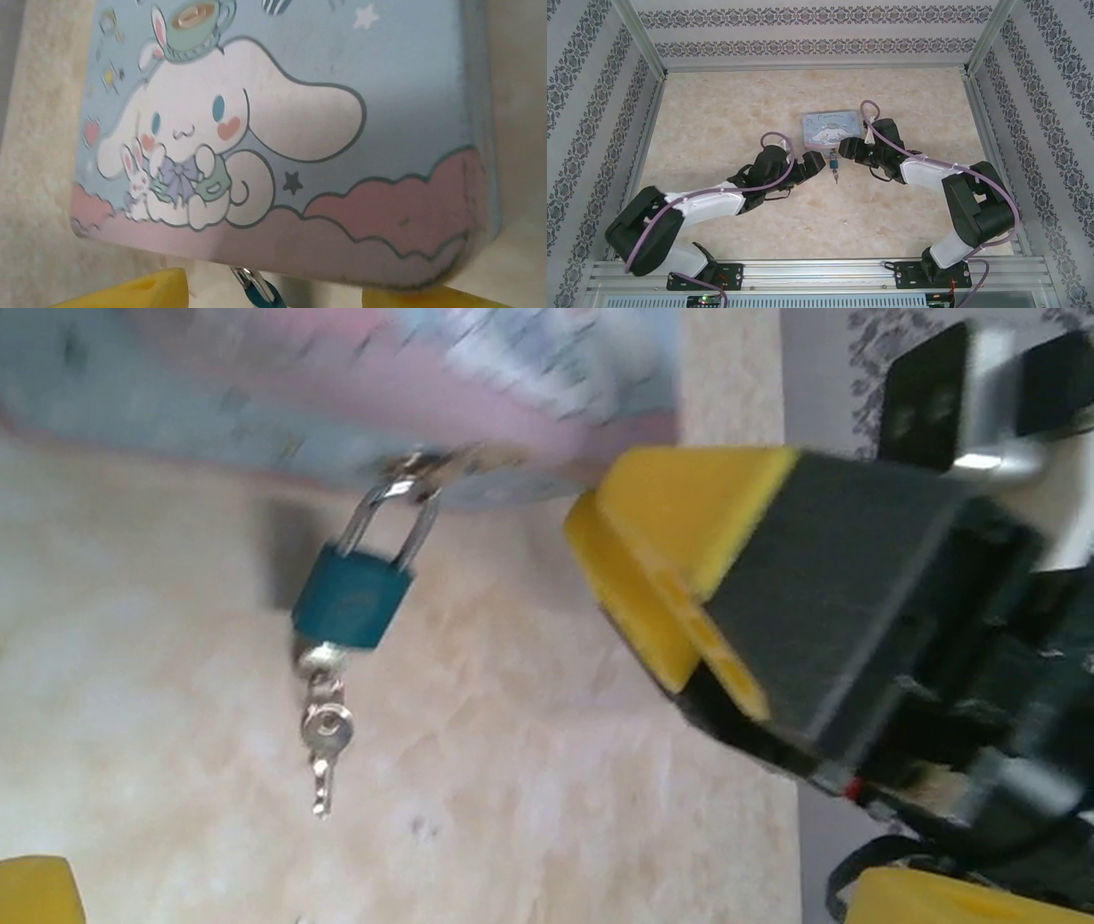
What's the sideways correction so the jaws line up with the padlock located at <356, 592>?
Left: 27 mm

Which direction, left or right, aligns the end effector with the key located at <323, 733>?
Left

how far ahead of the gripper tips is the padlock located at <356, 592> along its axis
106 mm

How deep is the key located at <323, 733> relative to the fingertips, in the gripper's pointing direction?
108 mm

